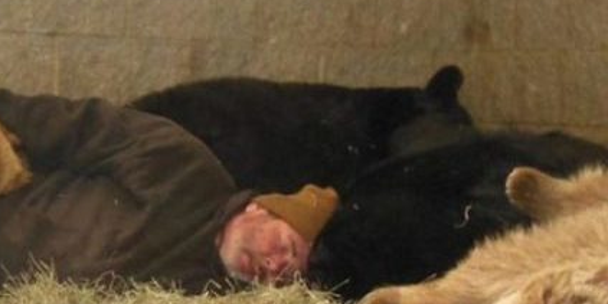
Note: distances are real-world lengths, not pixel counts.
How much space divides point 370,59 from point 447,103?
3.68 feet

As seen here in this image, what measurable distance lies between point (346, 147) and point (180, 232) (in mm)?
1276

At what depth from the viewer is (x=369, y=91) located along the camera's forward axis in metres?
6.21

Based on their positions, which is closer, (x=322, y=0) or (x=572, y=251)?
(x=572, y=251)

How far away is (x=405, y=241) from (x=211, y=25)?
2.30 metres

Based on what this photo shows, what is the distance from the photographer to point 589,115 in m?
7.07

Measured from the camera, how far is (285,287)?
461cm

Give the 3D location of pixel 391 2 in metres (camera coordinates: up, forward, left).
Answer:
(0.77, 7.37, -0.45)

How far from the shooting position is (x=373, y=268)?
4.62 metres

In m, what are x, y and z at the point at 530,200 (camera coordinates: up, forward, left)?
(-0.14, 4.14, -0.65)

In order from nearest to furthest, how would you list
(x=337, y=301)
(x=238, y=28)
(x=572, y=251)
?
(x=572, y=251)
(x=337, y=301)
(x=238, y=28)

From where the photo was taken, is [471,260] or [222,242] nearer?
[471,260]

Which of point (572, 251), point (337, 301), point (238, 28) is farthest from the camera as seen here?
point (238, 28)

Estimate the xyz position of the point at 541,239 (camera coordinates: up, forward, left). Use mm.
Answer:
(-226, 3711, -606)

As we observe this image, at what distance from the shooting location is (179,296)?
14.7 ft

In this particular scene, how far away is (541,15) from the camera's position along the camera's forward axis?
732 cm

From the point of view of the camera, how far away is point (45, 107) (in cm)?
511

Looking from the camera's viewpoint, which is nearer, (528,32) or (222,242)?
(222,242)

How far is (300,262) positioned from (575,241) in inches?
54.0

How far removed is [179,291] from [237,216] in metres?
0.41

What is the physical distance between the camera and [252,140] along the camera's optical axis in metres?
5.77

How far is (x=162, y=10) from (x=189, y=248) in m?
1.92

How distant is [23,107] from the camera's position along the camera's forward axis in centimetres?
509
